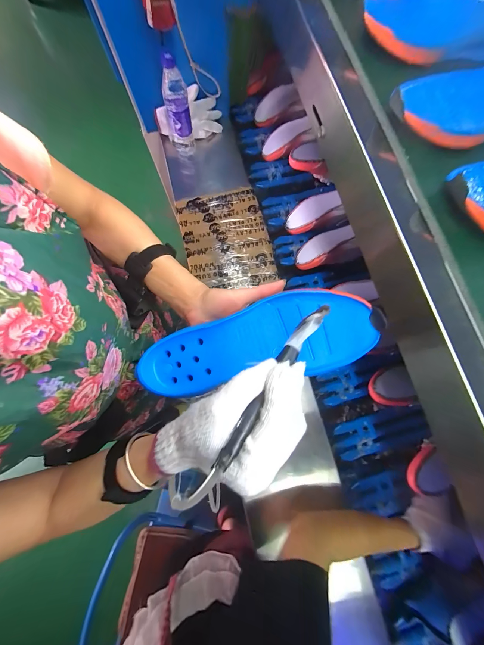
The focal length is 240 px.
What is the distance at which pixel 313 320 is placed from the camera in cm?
22.0

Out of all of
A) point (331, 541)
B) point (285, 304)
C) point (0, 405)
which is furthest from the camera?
point (331, 541)

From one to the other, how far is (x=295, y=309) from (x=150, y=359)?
18.2cm

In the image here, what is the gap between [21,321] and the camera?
0.491ft

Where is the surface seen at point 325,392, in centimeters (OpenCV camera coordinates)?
(22.5, 18.9, 64.4)

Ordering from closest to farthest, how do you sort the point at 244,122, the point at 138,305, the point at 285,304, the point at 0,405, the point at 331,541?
the point at 0,405 < the point at 285,304 < the point at 138,305 < the point at 331,541 < the point at 244,122

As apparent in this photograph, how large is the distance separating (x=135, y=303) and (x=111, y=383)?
0.133 m

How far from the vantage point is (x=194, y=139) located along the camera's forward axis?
74.6 centimetres

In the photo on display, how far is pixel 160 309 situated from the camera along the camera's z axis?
0.477m

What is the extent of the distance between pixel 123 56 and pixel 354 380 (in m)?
1.034

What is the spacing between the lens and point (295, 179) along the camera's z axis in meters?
0.781

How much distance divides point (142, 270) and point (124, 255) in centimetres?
3.7

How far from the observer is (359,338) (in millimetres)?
262

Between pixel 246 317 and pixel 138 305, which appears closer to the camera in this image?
pixel 246 317

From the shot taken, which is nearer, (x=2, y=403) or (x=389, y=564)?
(x=2, y=403)

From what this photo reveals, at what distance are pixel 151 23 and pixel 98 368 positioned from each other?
0.730 meters

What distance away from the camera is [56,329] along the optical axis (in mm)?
172

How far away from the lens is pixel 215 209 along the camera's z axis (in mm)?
708

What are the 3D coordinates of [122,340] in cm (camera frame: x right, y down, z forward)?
(-13.7, 2.1, 27.4)

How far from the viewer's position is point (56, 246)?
0.613ft

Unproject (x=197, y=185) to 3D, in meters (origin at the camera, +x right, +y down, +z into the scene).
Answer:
(-0.153, -0.474, 0.826)

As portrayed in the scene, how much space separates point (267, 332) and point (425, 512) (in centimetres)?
60.6

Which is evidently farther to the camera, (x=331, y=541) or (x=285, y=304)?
(x=331, y=541)
